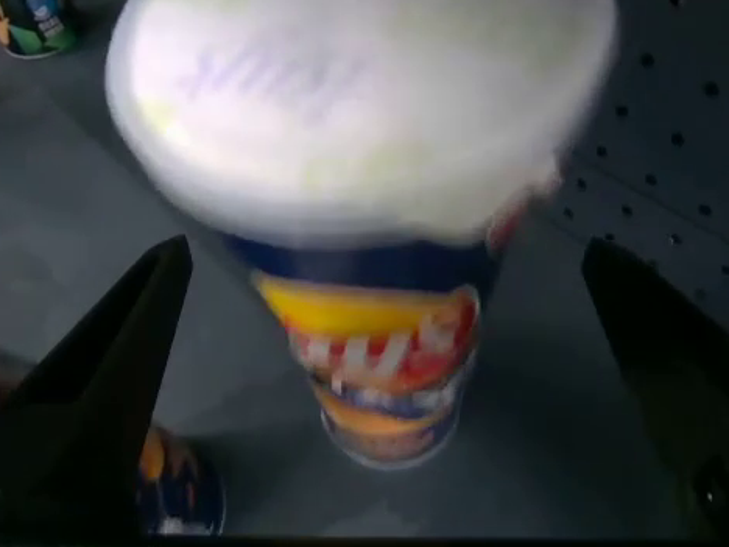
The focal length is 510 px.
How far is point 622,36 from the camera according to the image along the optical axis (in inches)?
7.84

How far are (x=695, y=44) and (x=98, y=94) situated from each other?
0.356 m

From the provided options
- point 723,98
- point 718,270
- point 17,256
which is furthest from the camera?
point 17,256

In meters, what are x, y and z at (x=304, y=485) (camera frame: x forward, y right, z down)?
(0.215, -0.026, 0.090)

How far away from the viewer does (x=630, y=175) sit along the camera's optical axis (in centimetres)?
23.5

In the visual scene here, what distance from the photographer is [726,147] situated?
196mm

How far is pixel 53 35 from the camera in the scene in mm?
371

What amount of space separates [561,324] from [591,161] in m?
0.079

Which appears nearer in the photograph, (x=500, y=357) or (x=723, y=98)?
(x=723, y=98)

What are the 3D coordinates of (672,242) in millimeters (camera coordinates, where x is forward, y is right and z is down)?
(241, 142, -14)

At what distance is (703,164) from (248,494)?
0.229 metres

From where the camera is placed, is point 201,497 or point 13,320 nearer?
point 201,497

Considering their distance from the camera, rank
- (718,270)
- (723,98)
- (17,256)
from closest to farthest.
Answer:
1. (723,98)
2. (718,270)
3. (17,256)

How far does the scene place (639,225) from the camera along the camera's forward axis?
248mm

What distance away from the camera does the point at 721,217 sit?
8.51 inches

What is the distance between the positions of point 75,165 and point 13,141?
5.8 cm

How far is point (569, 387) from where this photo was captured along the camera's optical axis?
234mm

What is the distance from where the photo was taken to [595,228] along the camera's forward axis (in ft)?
0.881

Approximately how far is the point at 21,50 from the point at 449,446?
41.0 cm

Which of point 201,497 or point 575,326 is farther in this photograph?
point 575,326

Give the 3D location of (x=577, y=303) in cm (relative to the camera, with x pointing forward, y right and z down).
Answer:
(25.6, 10.4, 1.5)

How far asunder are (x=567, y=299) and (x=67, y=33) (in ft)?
1.312

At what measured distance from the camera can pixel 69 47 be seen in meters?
0.387
